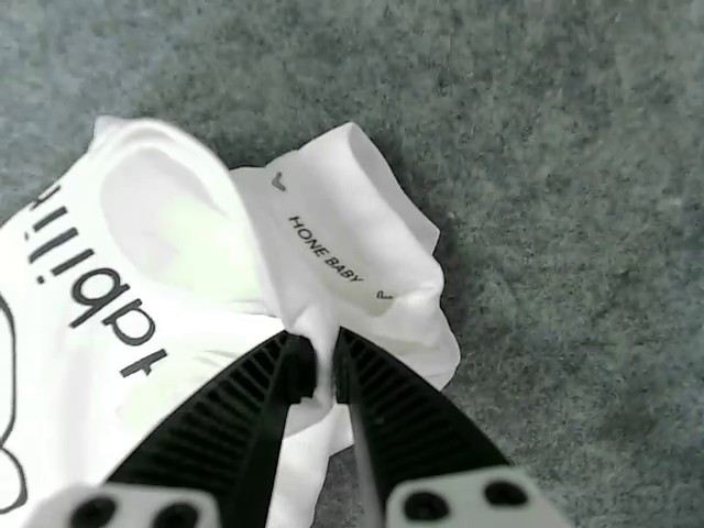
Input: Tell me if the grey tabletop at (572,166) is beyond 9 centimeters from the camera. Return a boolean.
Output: true
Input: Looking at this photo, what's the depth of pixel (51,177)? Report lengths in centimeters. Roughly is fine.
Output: Pixel (51,177) sits about 15 centimeters away.
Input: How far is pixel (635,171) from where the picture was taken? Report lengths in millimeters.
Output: The camera is 156 millimeters from pixel (635,171).
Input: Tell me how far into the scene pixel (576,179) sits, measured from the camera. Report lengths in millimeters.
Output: That's 157 millimeters.
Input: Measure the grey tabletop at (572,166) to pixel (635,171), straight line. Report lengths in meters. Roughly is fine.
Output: Around 0.02 meters.
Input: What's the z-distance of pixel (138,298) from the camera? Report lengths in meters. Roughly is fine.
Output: 0.16 meters, roughly.
